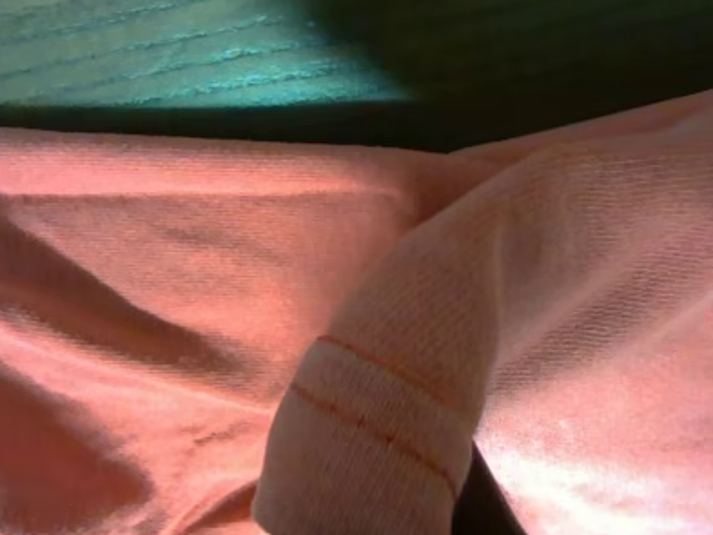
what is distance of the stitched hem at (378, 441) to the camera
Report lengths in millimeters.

77

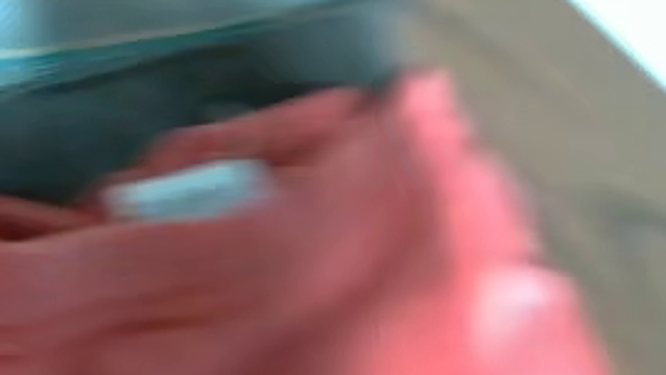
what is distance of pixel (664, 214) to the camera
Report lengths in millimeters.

463

